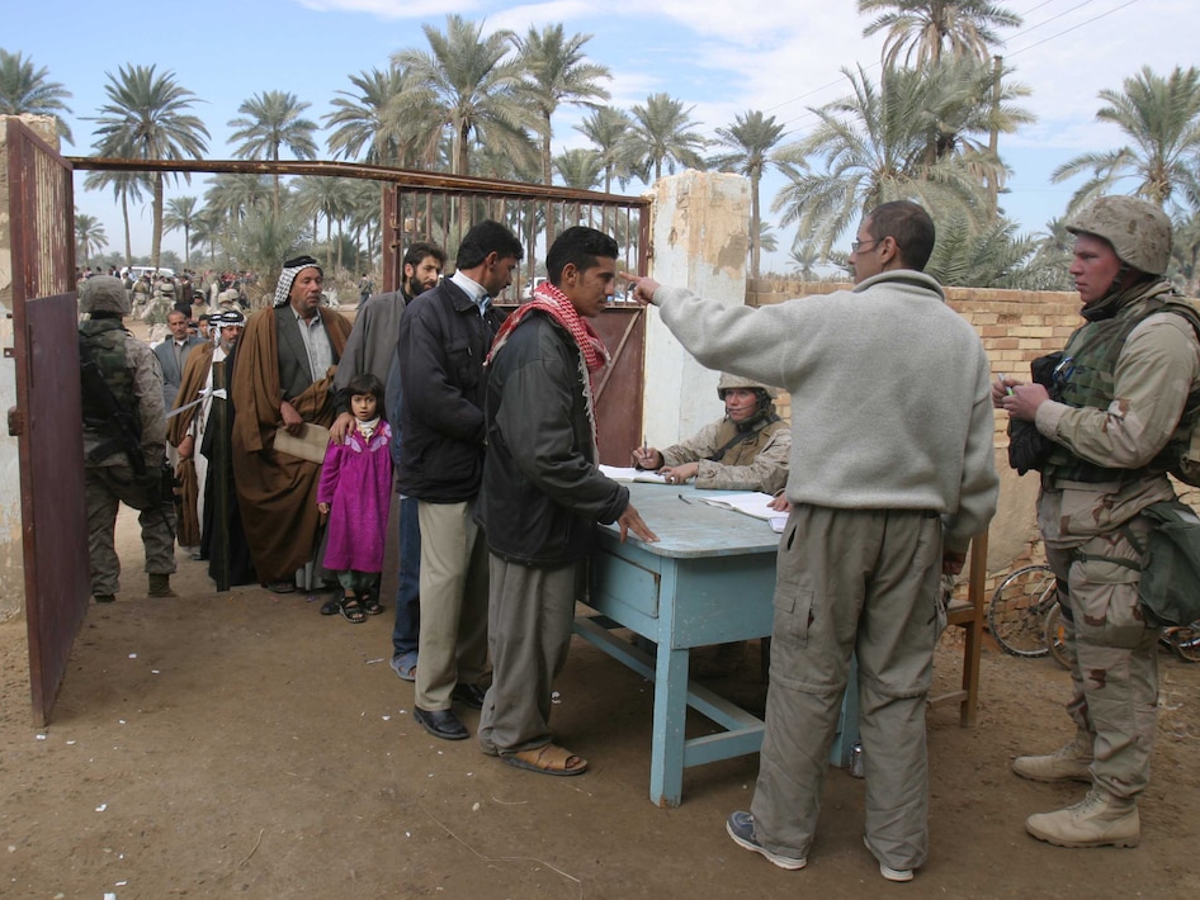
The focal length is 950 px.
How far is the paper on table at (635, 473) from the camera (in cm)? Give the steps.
Opposite edges: (600, 471), (664, 478)
Actual size: about 27.8 cm
Size in pixels = sqrt((664 - 600)^2 + (478 - 471)^2) = 64 px
Depth = focal length * actual size / size in pixels = 950 * 27.8 / 64 = 412.7 cm
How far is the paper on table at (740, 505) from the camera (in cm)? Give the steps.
Opposite edges: (701, 497), (783, 531)
Actual size: about 33.7 cm
Size in pixels = sqrt((783 - 701)^2 + (531 - 497)^2) = 89 px
Depth = focal length * actual size / size in pixels = 950 * 33.7 / 89 = 359.7 cm
